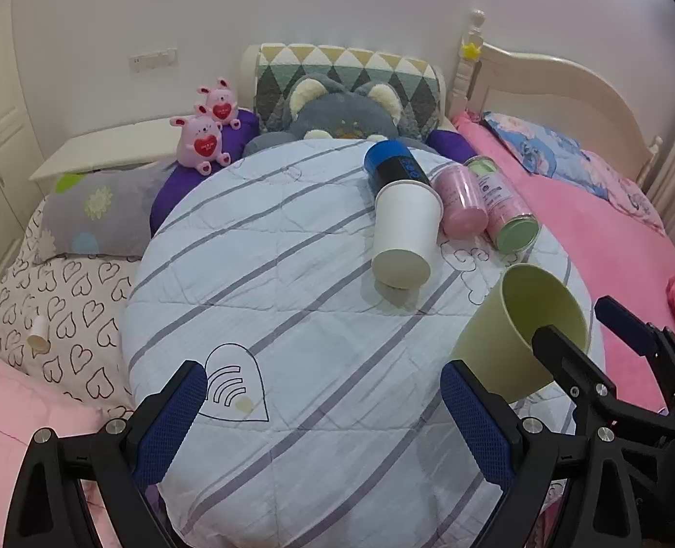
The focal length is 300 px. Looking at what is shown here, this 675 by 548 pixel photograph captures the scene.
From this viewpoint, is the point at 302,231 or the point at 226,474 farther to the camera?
the point at 302,231

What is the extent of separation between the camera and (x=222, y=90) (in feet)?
2.330

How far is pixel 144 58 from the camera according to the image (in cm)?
83.0

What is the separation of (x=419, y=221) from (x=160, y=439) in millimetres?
249

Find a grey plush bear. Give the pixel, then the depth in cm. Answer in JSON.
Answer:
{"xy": [345, 116], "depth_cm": 82.8}

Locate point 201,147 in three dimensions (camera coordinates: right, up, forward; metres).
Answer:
(-0.302, 0.287, 0.582)

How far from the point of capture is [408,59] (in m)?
0.915

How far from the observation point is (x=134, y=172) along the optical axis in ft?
2.609

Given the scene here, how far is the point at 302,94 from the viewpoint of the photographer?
32.45 inches

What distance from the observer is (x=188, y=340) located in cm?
21.3

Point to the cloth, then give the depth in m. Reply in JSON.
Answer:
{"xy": [234, 382], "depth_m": 0.198}

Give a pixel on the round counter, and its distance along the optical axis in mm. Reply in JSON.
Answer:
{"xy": [280, 300], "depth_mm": 251}

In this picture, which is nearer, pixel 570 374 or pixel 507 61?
pixel 570 374

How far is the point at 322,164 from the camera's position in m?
0.403

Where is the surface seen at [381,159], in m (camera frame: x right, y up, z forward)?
(0.053, 0.137, 0.336)

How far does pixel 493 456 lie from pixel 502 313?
99 mm

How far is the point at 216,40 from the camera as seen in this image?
33.33 inches

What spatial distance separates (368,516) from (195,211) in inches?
13.38

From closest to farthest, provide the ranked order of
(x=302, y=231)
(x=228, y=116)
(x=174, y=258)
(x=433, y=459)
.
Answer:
(x=433, y=459) → (x=174, y=258) → (x=302, y=231) → (x=228, y=116)

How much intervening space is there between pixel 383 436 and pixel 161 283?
0.759 ft
